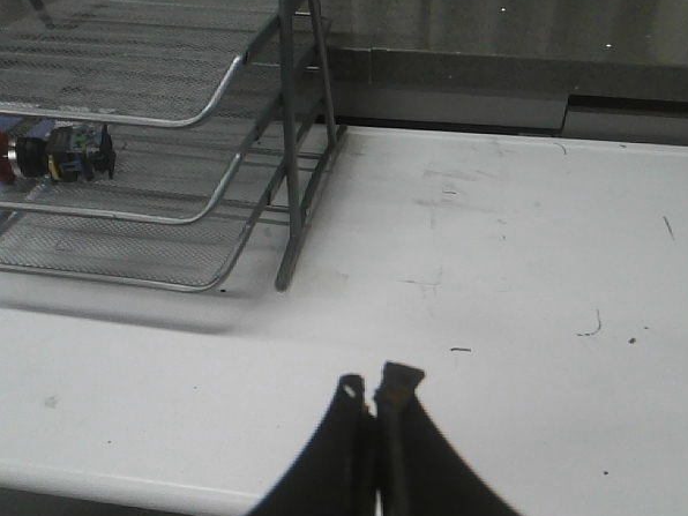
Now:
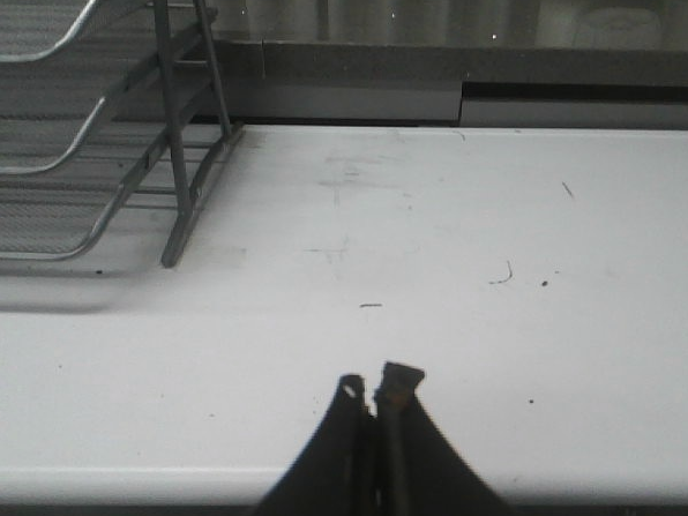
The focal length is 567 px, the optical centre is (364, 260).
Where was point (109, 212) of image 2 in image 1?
[236, 252]
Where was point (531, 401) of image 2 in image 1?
[606, 472]
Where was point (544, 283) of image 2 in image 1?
[632, 340]
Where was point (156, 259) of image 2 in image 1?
[270, 280]
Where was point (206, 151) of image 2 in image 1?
[315, 163]
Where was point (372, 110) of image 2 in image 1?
[473, 116]
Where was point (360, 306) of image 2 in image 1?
[450, 349]
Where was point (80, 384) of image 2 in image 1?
[211, 407]
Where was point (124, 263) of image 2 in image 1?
[242, 282]
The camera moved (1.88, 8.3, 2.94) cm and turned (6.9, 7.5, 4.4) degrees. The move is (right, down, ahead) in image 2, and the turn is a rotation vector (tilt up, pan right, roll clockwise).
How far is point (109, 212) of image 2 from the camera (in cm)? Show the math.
In image 1: (236, 252)
Lens distortion: small
Corrected for the turn = (236, 252) rotated by (-6.9, -7.5, -4.4) degrees = (156, 335)
Disparity in y = 335 − 212 = 123 px
Pixels from centre = 335 − 260 = 75 px
Depth = (focal length × move down − pixels from centre × move ahead) / disparity = (567 × 8.3 − 75 × 2.94) / 123 = (4706.1 − 220.5) / 123 = 4485.6 / 123 = 36.5 cm
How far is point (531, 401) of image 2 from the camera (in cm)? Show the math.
In image 1: (606, 472)
Lens distortion: small
Corrected for the turn = (606, 472) rotated by (-6.9, -7.5, -4.4) degrees = (550, 524)
Disparity in y = 524 − 401 = 123 px
Pixels from centre = 524 − 260 = 264 px
Depth = (focal length × move down − pixels from centre × move ahead) / disparity = (567 × 8.3 − 264 × 2.94) / 123 = (4706.1 − 776.16) / 123 = 3929.94 / 123 = 32.0 cm
